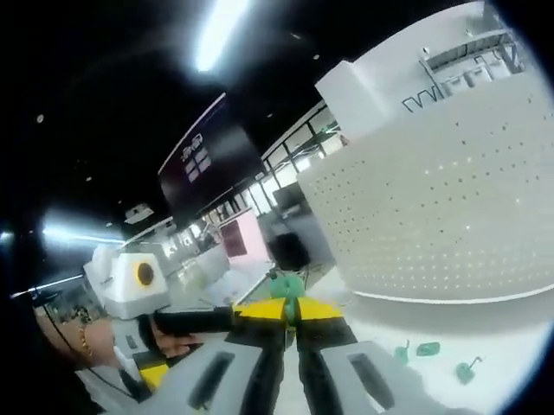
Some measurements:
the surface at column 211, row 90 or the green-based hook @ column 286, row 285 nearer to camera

The green-based hook @ column 286, row 285 is nearer.

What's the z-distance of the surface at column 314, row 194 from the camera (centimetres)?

Roughly 42.8 centimetres.

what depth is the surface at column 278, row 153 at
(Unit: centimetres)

The surface at column 278, row 153 sits about 504.6 centimetres away.

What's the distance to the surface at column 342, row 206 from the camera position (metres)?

That's 0.379 metres.

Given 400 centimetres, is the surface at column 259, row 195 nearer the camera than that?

no

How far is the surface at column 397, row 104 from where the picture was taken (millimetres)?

The depth is 1888 millimetres.

